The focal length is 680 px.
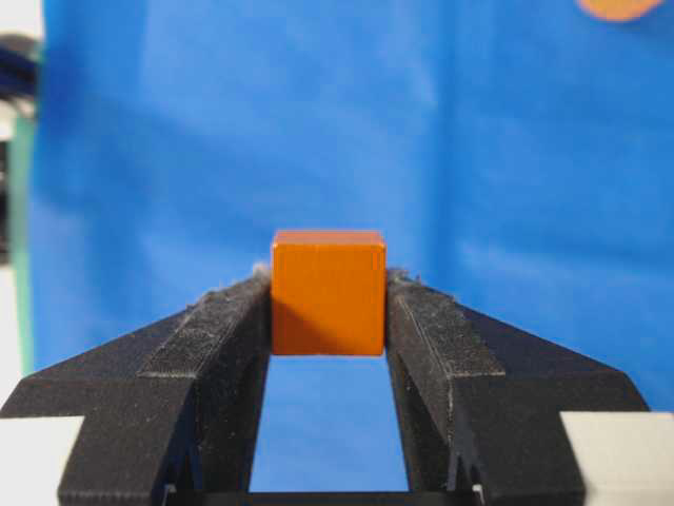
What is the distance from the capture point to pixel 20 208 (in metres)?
0.379

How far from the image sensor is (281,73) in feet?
1.266

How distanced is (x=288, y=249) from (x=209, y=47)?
0.275m

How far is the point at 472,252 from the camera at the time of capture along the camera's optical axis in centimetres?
37.8

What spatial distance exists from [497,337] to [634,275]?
29.9 centimetres

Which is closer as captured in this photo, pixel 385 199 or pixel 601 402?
pixel 601 402

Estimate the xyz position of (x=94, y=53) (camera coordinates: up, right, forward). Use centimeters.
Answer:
(11.8, -13.4, 38.5)

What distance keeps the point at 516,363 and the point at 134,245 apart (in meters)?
0.333

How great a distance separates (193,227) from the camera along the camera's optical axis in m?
0.393

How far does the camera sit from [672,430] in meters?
0.078

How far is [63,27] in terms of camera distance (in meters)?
0.377

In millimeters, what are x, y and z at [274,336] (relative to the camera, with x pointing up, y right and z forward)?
(-16, -13, 151)

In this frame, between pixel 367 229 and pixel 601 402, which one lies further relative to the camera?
pixel 367 229

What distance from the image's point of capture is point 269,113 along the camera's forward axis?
38.7 cm

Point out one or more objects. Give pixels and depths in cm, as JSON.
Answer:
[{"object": "block", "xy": [328, 292], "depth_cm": 15.0}]

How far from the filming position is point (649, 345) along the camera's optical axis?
0.372 metres

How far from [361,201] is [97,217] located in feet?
0.502
